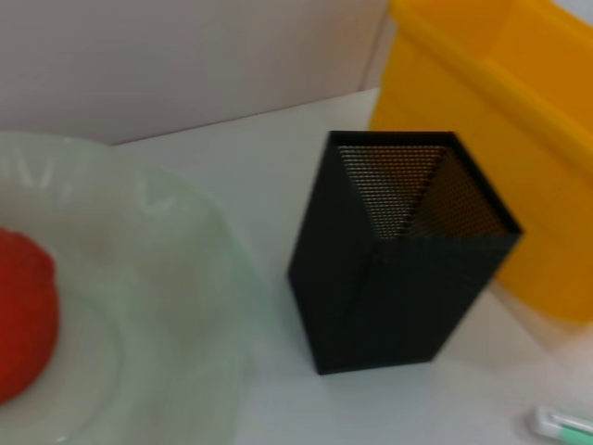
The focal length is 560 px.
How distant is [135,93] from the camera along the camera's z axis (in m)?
0.380

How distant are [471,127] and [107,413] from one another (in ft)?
0.855

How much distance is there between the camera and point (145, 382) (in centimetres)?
28.1

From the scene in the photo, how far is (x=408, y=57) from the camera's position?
1.230 ft

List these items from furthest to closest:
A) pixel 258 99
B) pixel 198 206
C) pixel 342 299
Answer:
1. pixel 258 99
2. pixel 198 206
3. pixel 342 299

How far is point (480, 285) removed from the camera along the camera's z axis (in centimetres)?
26.4

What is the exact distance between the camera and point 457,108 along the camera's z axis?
13.94 inches

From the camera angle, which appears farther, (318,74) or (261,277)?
(318,74)

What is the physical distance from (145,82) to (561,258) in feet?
0.921

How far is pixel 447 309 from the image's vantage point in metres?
0.278

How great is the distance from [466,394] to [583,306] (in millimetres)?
82

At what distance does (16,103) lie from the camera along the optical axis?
337 millimetres

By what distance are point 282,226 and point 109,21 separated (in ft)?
0.534

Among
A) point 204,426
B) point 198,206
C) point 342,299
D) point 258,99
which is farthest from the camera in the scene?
point 258,99

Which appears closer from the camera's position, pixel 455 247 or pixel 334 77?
pixel 455 247

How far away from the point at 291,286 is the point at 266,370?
0.056 m

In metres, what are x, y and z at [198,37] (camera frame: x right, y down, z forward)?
(-0.061, -0.125, 0.376)

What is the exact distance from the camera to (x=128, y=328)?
0.984 ft

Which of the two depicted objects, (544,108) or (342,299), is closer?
(342,299)

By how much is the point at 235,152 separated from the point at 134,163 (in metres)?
0.118

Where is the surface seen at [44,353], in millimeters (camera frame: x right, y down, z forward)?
(-116, 61, 269)

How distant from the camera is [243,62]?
16.28 inches

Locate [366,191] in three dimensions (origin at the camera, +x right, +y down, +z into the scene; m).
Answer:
(0.041, -0.019, 0.307)
